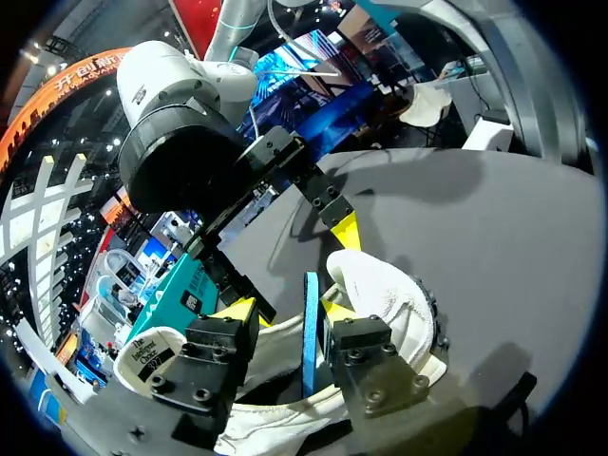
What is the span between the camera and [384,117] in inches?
114.13

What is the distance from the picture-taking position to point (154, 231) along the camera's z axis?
543.2cm

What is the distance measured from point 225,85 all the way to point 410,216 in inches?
12.11

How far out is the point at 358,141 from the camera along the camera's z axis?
2.98 metres

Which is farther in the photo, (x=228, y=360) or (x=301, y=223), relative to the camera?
(x=301, y=223)

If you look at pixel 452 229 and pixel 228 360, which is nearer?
pixel 228 360

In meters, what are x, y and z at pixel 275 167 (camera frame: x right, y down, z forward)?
(-0.015, -0.041, 0.134)

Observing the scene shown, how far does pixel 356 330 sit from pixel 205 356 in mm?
63

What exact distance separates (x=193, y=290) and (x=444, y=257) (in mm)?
512

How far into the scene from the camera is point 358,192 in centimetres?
40.6

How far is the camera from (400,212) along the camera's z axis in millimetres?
269

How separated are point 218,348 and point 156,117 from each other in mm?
114

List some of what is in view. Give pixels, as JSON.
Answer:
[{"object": "insole", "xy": [311, 328]}]

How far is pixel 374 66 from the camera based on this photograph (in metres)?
3.19

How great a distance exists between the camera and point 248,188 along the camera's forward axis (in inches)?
5.49

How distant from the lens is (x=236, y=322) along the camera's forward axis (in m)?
0.08

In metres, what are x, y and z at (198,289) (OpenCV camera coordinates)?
(-0.256, 0.160, 0.459)

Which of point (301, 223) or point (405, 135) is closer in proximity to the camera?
point (301, 223)
